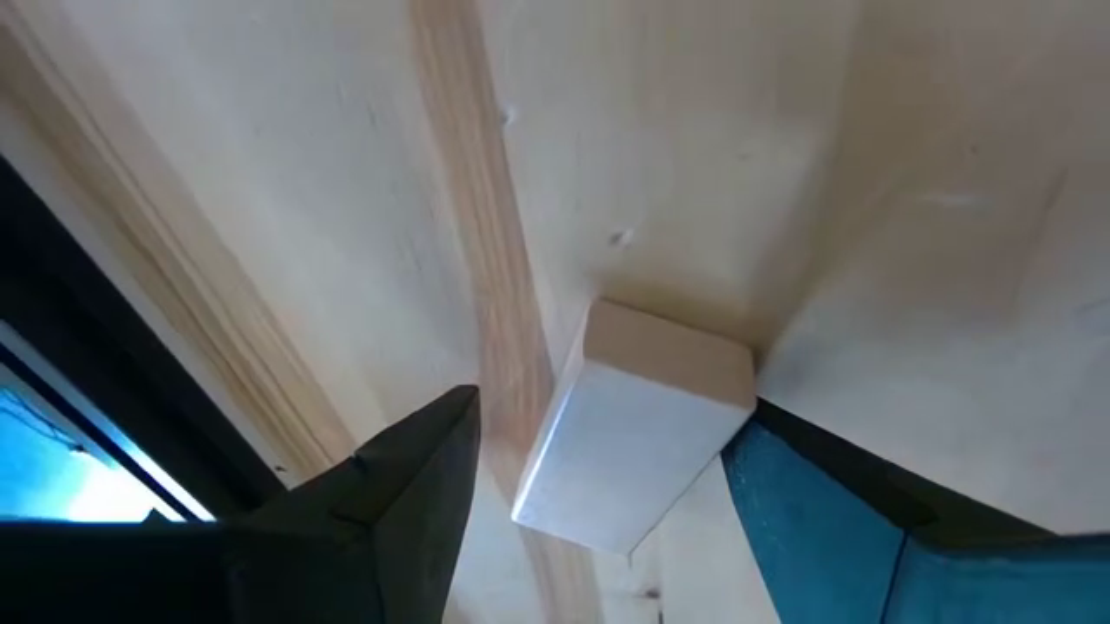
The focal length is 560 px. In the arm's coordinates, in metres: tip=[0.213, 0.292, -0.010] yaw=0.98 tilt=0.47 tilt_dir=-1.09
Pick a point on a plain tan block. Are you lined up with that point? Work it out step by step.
Plain tan block: pixel (646, 408)
Where the gripper would land: (610, 414)
Gap right in the picture ~ 0.006 m
Gap up in the picture ~ 0.020 m
Picture right, in the arm's axes = (cos(yaw), sin(yaw)) = (cos(0.98), sin(0.98)) = (0.557, 0.830)
Picture up, in the arm's axes = (-sin(yaw), cos(yaw)) = (-0.830, 0.557)
Move = gap right * picture right + gap up * picture up = 0.006 * (0.557, 0.830) + 0.020 * (-0.830, 0.557) = (-0.013, 0.016) m
Goal = tip + move = (0.213, 0.292) + (-0.013, 0.016) = (0.200, 0.308) m
Distance to move = sqrt((-0.013)**2 + 0.016**2) = 0.021 m
Lined up (within 0.02 m)? 0.021 >= 0.02, so no
